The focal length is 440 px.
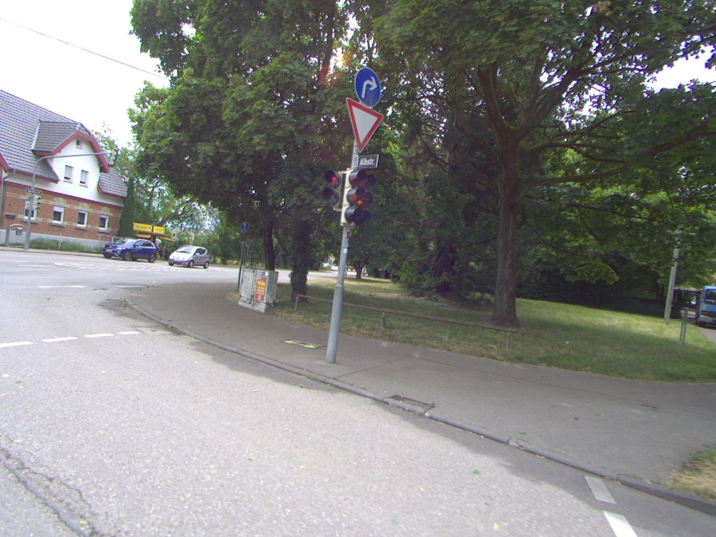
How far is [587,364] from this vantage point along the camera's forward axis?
9348mm

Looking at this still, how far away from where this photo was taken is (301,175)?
10.4 metres

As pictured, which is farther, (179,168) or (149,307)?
(179,168)

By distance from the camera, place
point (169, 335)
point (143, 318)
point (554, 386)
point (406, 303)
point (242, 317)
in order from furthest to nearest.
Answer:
1. point (406, 303)
2. point (242, 317)
3. point (143, 318)
4. point (169, 335)
5. point (554, 386)

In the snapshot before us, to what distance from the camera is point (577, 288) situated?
127ft

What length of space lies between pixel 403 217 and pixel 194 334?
5.68 m

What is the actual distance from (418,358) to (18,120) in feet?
119

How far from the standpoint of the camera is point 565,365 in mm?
9055

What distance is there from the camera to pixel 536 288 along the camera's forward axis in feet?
129

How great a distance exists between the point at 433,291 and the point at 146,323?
15.9 meters

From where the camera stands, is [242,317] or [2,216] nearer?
[242,317]

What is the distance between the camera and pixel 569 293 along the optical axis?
38133mm

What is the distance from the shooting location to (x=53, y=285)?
42.2 feet

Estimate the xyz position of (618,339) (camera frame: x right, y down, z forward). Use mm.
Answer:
(8069, 2139, 13836)

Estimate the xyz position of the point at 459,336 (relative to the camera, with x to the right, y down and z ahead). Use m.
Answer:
(2.38, 1.55, 10.38)

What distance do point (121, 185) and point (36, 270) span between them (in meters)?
24.3

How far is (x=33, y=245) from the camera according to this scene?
1101 inches

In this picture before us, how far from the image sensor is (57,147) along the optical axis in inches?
1194

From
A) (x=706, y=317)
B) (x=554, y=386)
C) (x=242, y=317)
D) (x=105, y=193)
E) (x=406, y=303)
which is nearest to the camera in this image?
(x=554, y=386)

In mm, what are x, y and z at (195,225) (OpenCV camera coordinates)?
(-19141, -4852, 51556)

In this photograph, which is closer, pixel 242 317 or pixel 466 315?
pixel 242 317

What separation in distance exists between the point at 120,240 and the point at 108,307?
2314 centimetres

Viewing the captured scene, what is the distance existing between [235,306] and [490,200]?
13.3 m
